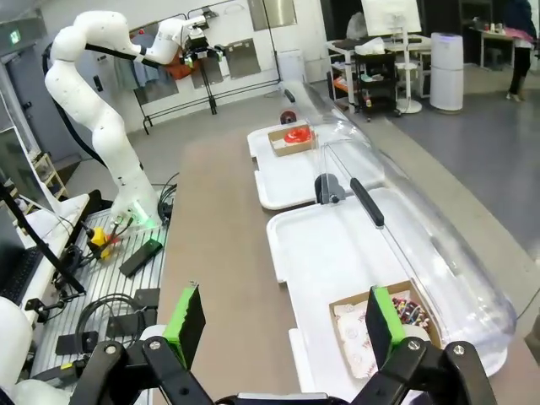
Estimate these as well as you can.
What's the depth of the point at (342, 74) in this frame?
It's 3257 millimetres away.
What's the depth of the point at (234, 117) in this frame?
It's 3631 millimetres away.
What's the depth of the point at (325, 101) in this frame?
It's 769 millimetres away.
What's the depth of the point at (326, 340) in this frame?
It's 429 millimetres away.
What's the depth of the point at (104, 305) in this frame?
It's 748 millimetres away.
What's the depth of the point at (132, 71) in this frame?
It's 3416 millimetres away.
